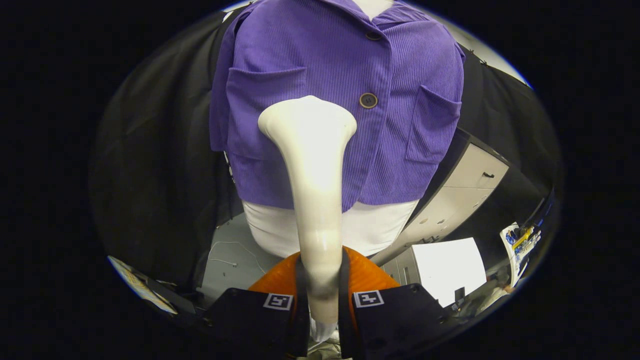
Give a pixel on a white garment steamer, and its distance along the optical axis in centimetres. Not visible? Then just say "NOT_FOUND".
(313, 200), 11 centimetres

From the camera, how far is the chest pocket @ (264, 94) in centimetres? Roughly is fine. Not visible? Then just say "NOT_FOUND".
16

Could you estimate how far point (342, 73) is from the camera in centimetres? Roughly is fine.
15

